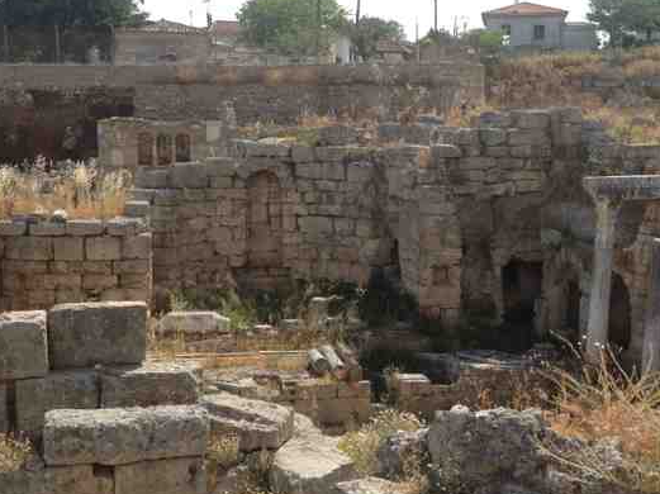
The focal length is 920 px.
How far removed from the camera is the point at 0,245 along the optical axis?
10.4 meters

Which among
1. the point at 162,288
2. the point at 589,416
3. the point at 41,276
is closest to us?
the point at 589,416

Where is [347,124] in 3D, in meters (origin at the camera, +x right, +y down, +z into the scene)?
(0.31, -2.10, 15.93)

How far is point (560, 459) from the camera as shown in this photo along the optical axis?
14.0ft

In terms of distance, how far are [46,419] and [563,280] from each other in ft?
31.8

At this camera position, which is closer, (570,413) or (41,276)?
(570,413)

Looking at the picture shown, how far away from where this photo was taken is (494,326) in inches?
530

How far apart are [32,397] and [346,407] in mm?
5068

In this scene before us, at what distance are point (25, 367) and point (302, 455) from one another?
186 cm

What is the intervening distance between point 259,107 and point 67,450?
75.4 ft

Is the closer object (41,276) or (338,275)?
(41,276)

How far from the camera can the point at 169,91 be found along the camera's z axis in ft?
93.7

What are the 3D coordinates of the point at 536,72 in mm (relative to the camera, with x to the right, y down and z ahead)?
(7388, -6231, 32973)

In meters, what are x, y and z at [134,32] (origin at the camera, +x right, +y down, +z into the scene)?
(-8.20, -9.03, 39.37)

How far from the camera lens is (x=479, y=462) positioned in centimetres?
438

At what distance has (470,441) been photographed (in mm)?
4406

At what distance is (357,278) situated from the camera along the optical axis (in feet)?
46.4

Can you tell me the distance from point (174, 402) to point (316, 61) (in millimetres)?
28704

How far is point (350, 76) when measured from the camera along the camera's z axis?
2690cm

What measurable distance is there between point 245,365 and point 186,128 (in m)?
13.7

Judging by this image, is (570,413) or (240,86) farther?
(240,86)

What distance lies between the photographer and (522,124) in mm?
13776

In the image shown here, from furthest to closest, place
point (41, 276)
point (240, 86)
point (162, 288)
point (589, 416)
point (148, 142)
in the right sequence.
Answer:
point (240, 86) → point (148, 142) → point (162, 288) → point (41, 276) → point (589, 416)
